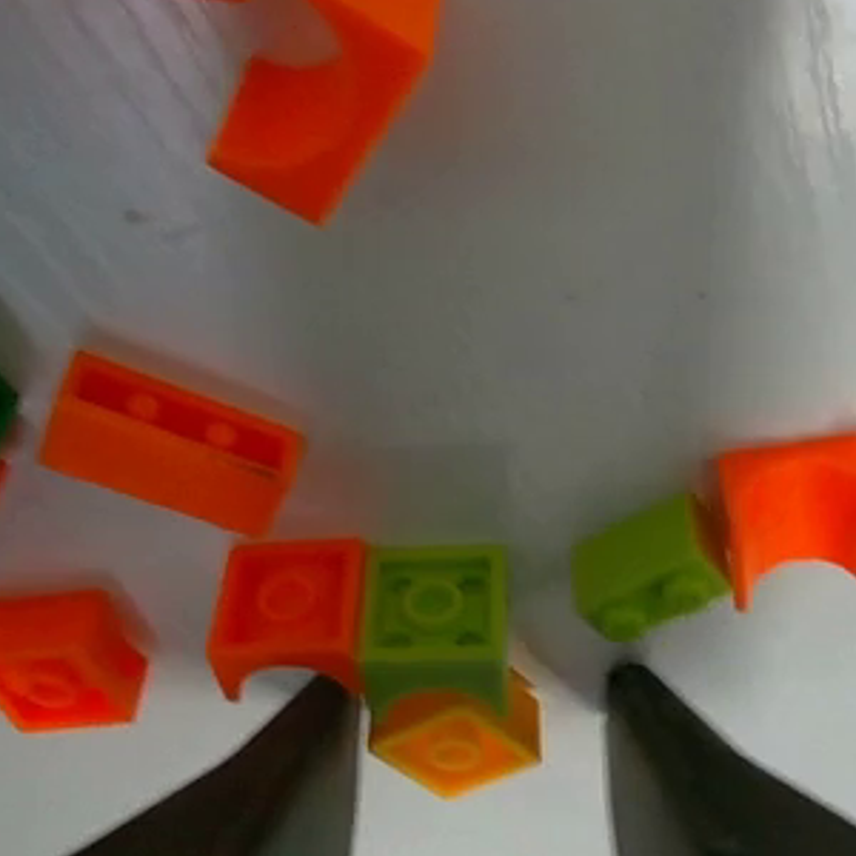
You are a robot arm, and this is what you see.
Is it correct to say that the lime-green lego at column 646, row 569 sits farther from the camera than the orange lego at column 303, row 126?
Yes.
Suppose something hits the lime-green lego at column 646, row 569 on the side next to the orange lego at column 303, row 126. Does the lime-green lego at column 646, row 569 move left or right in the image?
Right.
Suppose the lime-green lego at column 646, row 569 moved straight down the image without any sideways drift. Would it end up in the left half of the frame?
No.
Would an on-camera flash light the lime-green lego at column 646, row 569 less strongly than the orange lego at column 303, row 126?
Yes.
